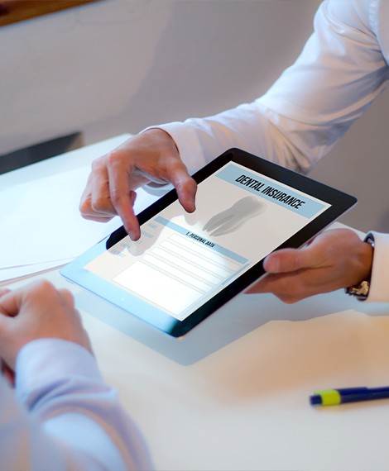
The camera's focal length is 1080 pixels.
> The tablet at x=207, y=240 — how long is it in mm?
243
